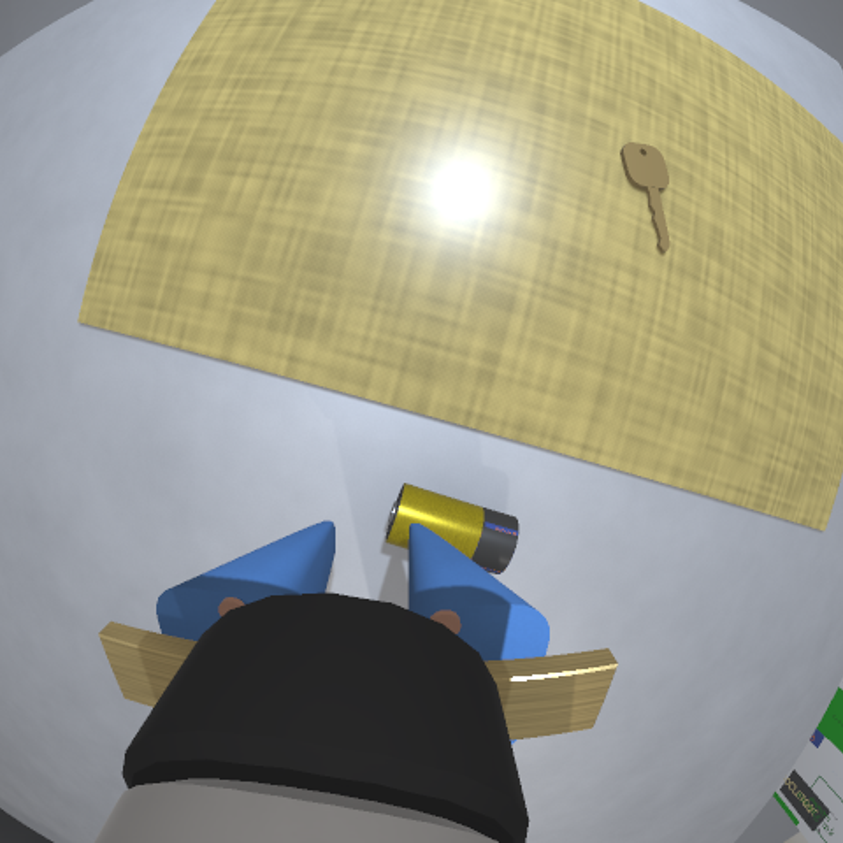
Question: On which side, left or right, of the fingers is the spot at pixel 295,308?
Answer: Left

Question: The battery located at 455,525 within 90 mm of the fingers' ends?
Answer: Yes

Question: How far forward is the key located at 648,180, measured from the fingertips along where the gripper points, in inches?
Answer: Approx. 1.9 in

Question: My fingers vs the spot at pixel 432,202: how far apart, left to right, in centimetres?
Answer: 2.3 cm right

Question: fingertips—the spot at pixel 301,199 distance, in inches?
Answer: Approx. 5.7 in

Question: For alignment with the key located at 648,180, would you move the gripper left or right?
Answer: Right

